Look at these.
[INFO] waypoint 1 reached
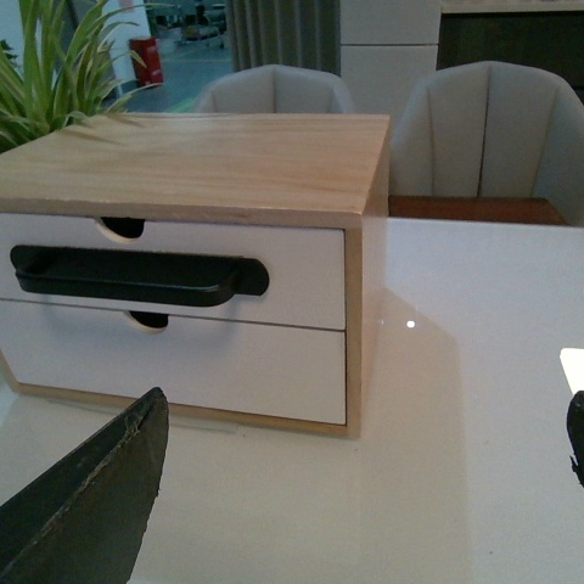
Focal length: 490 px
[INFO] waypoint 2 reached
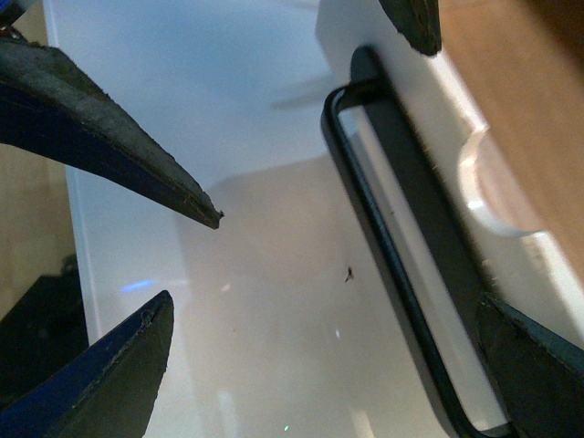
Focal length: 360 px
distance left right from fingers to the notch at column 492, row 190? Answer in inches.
right by 4.2in
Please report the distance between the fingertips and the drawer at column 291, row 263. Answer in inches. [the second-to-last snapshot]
9.2in
